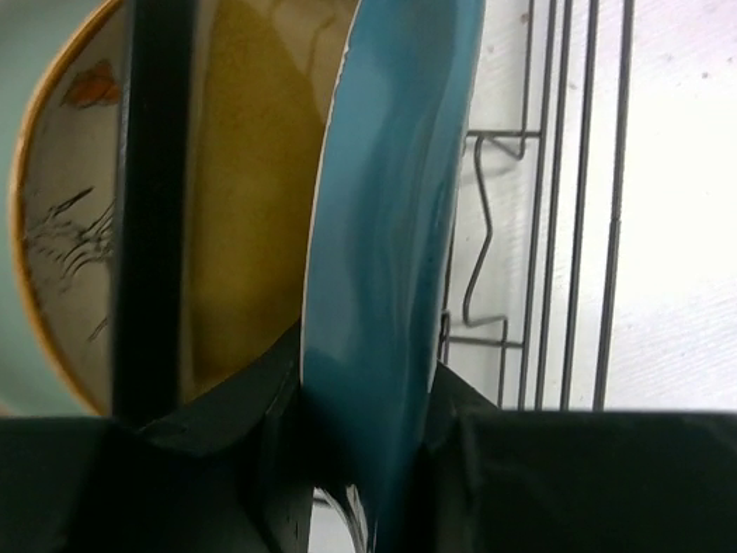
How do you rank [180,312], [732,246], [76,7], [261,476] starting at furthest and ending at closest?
[732,246] → [76,7] → [180,312] → [261,476]

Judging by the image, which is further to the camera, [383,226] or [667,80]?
[667,80]

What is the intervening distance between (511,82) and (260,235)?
0.197 m

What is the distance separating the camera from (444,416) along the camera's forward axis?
80 mm

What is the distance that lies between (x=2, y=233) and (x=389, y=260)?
144 mm

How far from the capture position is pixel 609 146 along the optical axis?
0.287m

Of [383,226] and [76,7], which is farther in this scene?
[76,7]

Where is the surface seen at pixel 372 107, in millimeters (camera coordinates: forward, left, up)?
(87, -1, 27)

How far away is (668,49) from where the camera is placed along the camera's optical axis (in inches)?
10.95

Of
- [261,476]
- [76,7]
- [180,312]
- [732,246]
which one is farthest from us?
[732,246]

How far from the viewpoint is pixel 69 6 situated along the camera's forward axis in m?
0.186

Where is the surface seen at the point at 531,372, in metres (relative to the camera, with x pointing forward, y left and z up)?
(0.299, -0.089, -0.052)

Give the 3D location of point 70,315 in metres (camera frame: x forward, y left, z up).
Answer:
(0.164, 0.089, -0.011)

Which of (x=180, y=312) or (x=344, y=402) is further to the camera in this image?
(x=180, y=312)

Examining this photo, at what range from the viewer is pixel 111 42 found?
161mm

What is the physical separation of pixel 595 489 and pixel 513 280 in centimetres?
27.7

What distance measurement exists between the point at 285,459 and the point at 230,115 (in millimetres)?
99

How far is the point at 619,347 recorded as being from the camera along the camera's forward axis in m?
0.289

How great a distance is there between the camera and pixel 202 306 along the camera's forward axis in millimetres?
146

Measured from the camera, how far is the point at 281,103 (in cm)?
16.8

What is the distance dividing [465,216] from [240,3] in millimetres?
182

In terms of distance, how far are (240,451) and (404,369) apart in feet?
0.090

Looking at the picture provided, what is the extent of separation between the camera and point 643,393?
287 millimetres
